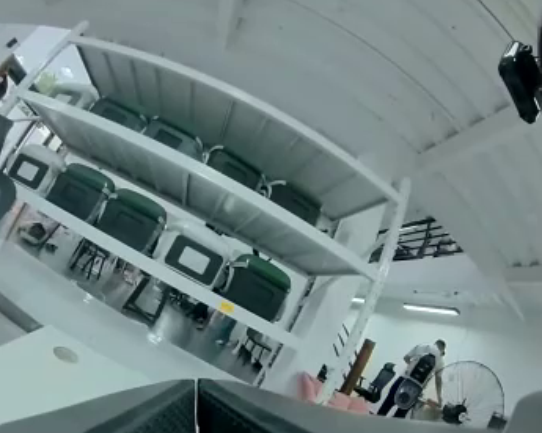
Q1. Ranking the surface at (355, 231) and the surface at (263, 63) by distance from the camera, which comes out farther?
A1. the surface at (263, 63)

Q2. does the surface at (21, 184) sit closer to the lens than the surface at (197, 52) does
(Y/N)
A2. Y

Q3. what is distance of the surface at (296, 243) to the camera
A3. 1.24 meters

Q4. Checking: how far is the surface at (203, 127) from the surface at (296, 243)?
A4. 0.88 meters

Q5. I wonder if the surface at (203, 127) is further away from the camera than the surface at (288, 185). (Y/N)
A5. Y

